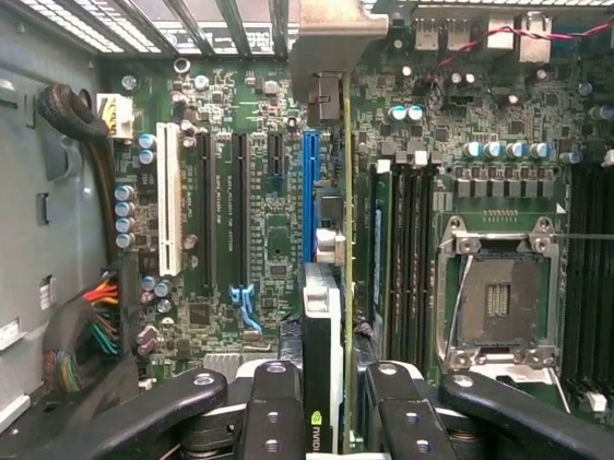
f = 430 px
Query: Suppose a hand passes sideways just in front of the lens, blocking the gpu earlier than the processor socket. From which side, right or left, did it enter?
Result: left
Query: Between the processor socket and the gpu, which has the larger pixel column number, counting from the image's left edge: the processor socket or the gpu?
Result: the processor socket
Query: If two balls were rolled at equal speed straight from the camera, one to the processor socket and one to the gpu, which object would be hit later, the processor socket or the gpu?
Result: the processor socket
